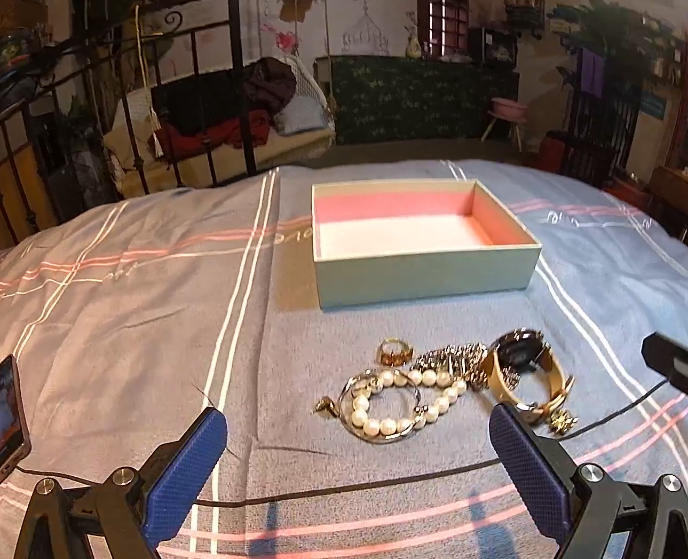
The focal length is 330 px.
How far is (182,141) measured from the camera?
1275 mm

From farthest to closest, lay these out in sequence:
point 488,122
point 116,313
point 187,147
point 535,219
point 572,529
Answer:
point 488,122 → point 187,147 → point 535,219 → point 116,313 → point 572,529

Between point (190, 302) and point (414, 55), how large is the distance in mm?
3124

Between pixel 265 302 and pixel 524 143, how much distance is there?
3.126m

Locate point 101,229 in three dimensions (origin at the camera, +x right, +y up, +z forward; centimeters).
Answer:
(-42.8, 10.1, 45.7)

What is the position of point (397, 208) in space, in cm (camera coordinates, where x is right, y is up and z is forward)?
(6.3, 8.6, 38.2)

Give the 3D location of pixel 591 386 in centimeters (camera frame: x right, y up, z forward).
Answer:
(18.5, -7.5, 18.3)

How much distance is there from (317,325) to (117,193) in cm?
147.6

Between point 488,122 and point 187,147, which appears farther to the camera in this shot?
point 488,122

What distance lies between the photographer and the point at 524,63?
238.8 centimetres

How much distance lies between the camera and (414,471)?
0.496 ft

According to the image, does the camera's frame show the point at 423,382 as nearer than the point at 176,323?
Yes

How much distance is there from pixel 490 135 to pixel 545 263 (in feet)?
9.594

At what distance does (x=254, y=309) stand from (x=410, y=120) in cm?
262.5

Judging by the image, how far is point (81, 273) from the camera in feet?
1.202

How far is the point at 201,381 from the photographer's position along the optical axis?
0.219 metres

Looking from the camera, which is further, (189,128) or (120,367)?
(189,128)

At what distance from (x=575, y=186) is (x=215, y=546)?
0.712 meters

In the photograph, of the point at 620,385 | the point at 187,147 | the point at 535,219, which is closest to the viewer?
the point at 620,385

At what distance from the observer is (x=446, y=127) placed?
256.9 cm

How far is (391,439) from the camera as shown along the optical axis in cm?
17.0

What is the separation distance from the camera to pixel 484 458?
153mm

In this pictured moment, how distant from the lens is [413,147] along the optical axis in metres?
2.384
